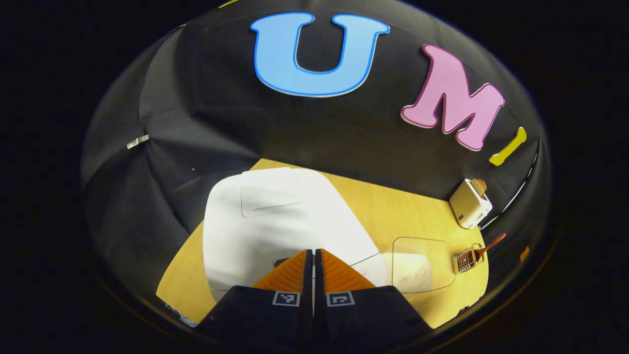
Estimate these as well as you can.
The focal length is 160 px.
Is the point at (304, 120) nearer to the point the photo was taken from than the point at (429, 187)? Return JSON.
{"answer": true}

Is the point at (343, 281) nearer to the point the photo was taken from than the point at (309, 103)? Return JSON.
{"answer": true}

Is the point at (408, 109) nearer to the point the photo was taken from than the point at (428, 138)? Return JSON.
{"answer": true}

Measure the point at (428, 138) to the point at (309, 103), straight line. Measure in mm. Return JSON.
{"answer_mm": 360}

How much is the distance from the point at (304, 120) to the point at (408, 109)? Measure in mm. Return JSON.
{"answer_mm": 289}

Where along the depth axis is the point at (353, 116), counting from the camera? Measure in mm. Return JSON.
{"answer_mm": 374}

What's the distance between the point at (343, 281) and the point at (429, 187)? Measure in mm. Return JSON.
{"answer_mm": 631}

